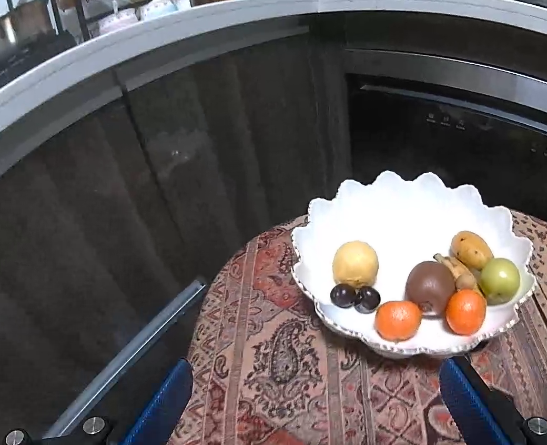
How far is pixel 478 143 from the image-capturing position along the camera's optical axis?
46.7 centimetres

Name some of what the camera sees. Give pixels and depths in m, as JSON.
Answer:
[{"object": "mango", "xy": [470, 249], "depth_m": 0.325}, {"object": "brown kiwi", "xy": [429, 286], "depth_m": 0.299}, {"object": "green apple", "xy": [500, 278], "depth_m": 0.273}, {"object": "white scalloped bowl", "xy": [404, 206], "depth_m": 0.430}, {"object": "patterned tablecloth", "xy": [299, 438], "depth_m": 0.249}, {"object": "yellow fruit", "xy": [355, 264], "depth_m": 0.344}]

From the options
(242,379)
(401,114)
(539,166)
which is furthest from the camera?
(401,114)

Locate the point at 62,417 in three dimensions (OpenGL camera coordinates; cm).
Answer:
(-33.9, -27.4, -35.1)

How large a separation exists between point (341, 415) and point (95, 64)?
0.438m

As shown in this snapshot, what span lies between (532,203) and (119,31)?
66.7 cm

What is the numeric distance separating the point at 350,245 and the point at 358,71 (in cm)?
37.4

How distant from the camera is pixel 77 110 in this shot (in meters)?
0.299

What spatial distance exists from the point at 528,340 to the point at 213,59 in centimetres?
53.9

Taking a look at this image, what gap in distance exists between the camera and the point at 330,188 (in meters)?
0.749

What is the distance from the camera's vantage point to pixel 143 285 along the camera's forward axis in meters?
0.442

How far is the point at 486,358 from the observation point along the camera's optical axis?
0.873 feet

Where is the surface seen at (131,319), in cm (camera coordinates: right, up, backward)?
(-21.6, -13.5, -43.4)

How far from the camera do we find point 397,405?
0.839 ft

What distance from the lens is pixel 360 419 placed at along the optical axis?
0.254 metres

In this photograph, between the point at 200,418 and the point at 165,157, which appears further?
the point at 165,157

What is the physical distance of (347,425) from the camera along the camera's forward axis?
0.251 m

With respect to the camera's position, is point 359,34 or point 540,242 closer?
point 540,242
